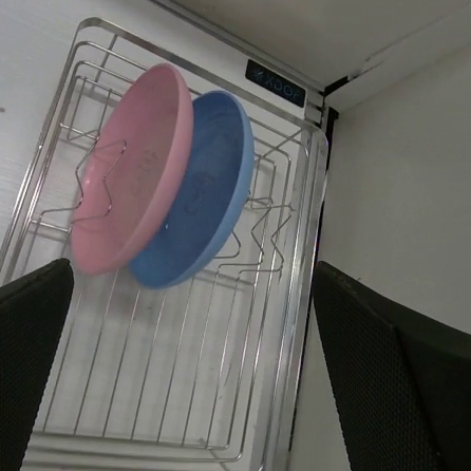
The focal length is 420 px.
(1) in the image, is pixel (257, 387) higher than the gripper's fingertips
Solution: no
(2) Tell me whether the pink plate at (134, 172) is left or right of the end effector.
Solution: left
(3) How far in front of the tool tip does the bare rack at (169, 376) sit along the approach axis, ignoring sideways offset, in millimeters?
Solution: 83 mm
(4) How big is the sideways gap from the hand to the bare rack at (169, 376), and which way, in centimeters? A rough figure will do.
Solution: left by 4 cm
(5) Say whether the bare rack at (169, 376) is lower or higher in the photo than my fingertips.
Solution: lower
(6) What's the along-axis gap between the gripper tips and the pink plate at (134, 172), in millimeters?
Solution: 201 mm
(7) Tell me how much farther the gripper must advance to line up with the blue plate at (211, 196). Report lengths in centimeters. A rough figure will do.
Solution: 17 cm
